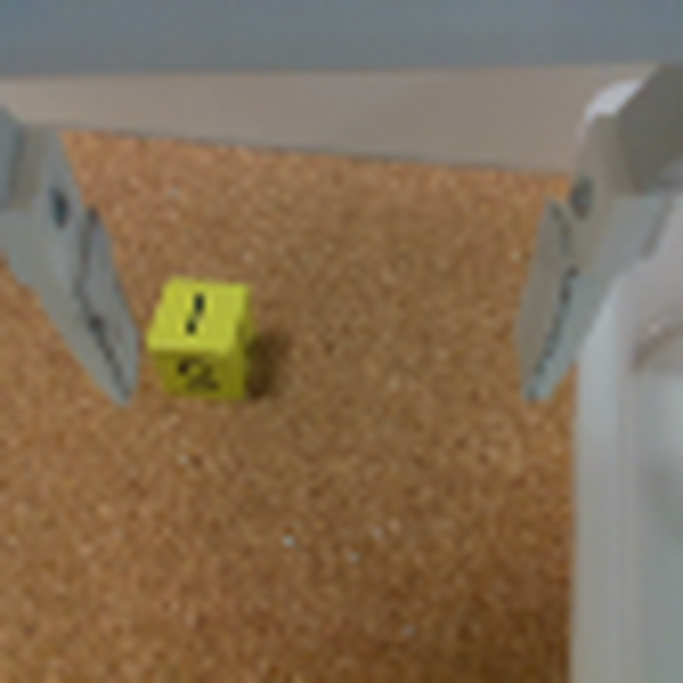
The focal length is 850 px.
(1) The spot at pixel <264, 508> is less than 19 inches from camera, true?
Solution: Yes
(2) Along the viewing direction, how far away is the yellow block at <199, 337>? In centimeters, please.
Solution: 33.4
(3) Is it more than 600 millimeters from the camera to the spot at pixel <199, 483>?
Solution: No
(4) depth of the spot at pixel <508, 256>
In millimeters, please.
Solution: 399
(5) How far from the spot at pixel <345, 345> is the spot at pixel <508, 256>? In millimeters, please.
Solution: 90
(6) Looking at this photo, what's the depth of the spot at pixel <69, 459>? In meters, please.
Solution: 0.344
